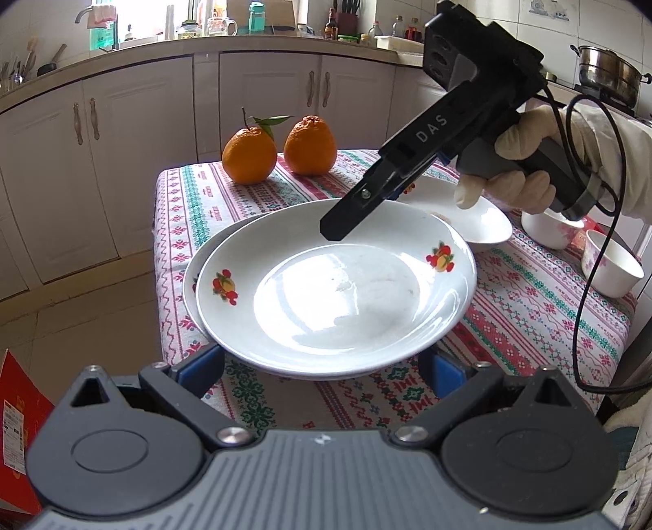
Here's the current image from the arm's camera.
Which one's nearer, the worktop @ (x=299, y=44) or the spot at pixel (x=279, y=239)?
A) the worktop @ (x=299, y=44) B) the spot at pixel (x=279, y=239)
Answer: B
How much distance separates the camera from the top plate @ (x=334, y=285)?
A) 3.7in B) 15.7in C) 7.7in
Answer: C
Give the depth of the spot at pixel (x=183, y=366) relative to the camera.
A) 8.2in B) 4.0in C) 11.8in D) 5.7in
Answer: B
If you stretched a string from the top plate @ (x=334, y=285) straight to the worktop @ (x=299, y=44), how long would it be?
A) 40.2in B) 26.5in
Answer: A
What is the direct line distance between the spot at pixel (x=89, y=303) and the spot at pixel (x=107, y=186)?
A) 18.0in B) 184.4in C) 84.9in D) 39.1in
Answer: A
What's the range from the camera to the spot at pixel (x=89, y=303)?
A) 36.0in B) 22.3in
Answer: A
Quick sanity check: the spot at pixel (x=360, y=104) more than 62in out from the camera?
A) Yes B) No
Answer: B
